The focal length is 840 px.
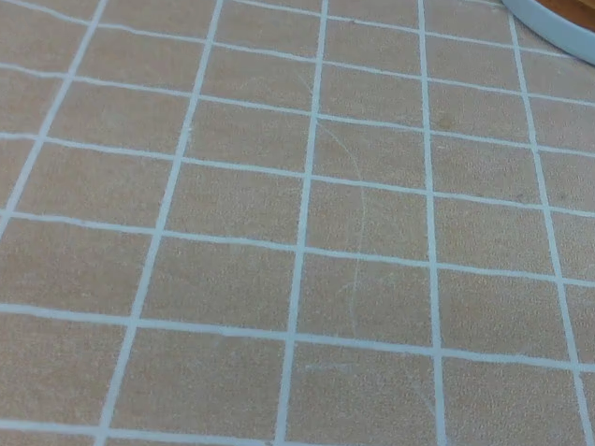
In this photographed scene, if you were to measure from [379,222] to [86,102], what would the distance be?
129 mm

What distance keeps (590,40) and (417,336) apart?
20.1 centimetres

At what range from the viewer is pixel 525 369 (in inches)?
10.89

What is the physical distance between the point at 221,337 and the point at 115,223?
0.205ft

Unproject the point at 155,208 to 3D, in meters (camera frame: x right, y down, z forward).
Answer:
(-0.051, -0.005, 0.316)

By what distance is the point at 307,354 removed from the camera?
27.2 centimetres

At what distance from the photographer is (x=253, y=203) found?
323 mm

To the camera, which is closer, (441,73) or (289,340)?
(289,340)

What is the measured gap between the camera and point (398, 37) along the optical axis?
41.9cm

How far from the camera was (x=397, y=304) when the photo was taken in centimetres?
29.3

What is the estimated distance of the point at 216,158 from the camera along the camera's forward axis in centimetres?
34.0

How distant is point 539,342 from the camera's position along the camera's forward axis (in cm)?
28.6

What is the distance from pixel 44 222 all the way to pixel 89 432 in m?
0.089

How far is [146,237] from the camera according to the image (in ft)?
0.997

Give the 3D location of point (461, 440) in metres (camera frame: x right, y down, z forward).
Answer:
(0.050, 0.067, 0.253)

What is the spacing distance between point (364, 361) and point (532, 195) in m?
0.117

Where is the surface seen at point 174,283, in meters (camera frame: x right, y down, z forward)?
(-0.041, 0.020, 0.290)

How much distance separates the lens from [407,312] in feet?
0.953

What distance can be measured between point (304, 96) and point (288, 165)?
0.049m

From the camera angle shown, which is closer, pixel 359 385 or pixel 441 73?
pixel 359 385

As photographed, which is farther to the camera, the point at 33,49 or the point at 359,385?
the point at 33,49
